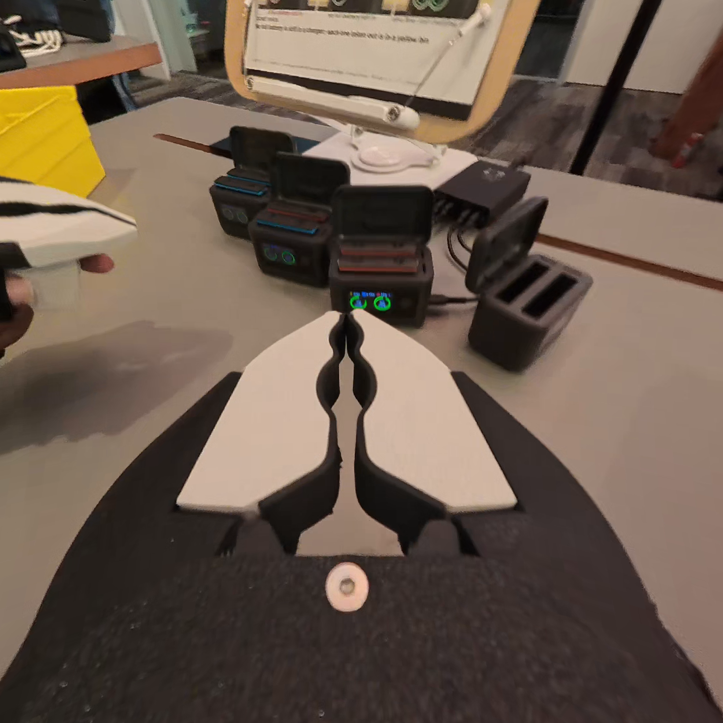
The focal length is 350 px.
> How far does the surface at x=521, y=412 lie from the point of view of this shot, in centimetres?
Close to 23.8 centimetres.
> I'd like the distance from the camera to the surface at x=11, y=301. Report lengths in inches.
The depth is 6.9 inches.
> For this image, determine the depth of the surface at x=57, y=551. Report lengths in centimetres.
About 18.7 centimetres.
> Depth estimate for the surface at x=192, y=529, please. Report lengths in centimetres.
6.1 centimetres from the camera.
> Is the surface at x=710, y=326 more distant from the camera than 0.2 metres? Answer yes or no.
Yes.
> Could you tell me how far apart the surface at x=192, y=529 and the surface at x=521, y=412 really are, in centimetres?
It comes to 22.2 centimetres.
